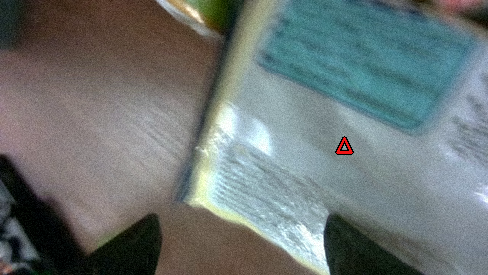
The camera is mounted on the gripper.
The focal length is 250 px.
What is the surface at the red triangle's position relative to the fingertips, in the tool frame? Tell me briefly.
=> The surface at the red triangle is 5.4 cm right, 1.3 cm up and 4.5 cm forward.
